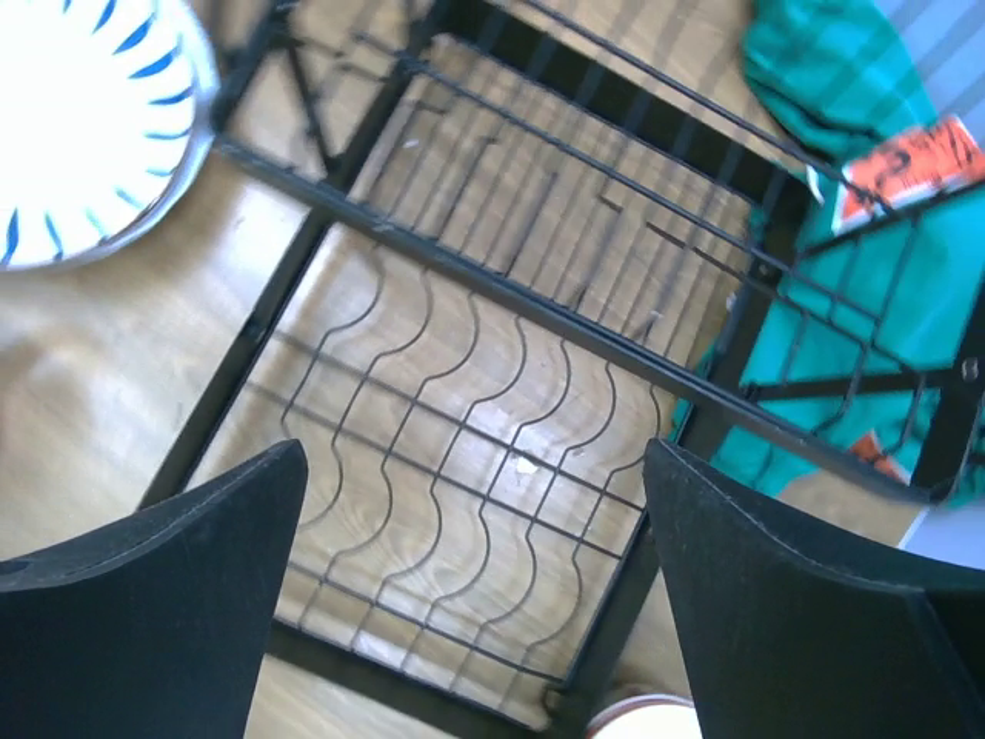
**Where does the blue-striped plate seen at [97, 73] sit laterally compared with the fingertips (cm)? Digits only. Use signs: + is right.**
-23.7

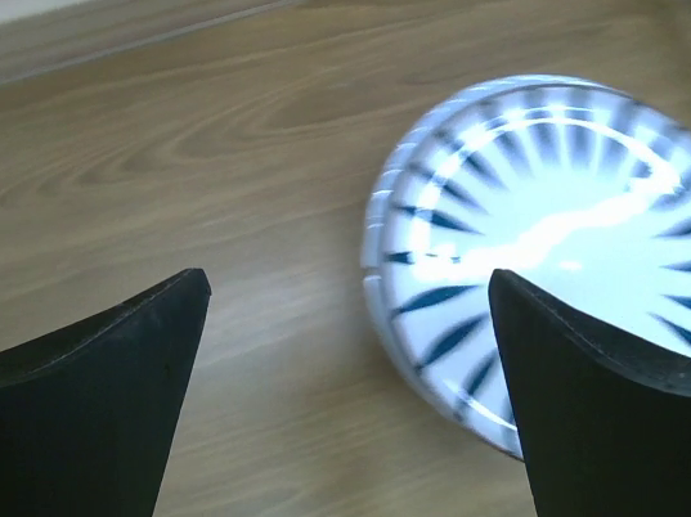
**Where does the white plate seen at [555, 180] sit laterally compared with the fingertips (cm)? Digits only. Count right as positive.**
11.0

